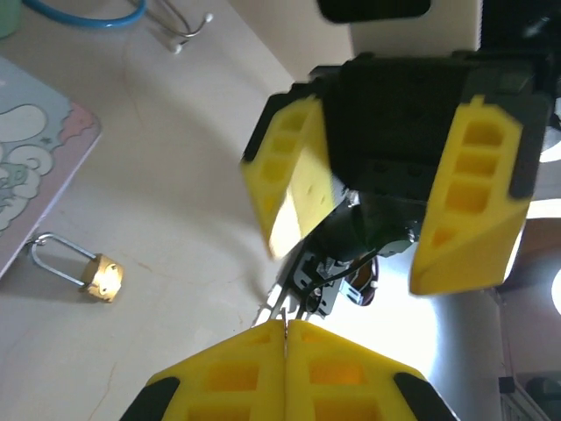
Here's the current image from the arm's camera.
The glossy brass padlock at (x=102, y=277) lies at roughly 25 cm from the camera.
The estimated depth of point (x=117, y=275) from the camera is 27 cm.
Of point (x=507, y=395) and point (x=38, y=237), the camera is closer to point (x=38, y=237).
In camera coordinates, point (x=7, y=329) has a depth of 22 cm.
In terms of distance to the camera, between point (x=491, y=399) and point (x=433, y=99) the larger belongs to point (x=491, y=399).
